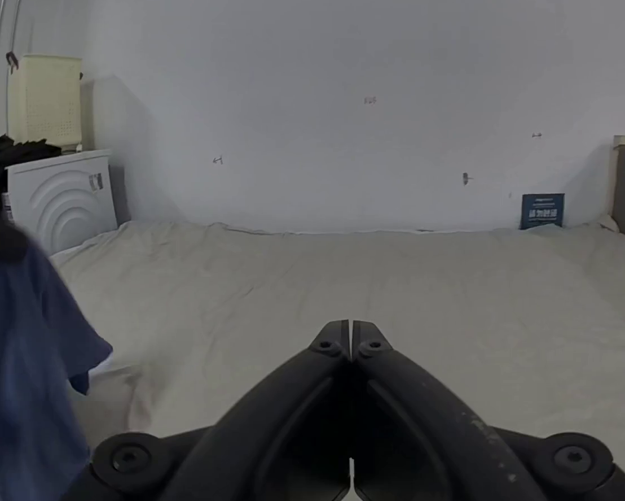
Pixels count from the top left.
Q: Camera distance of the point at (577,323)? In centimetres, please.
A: 43.9 centimetres
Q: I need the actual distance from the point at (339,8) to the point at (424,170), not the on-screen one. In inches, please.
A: 26.5 inches
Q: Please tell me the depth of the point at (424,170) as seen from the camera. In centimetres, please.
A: 104.4 centimetres
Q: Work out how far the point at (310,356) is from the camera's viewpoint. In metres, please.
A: 0.092 metres
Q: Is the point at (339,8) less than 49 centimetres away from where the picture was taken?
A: No
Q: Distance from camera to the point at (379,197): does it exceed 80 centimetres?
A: Yes
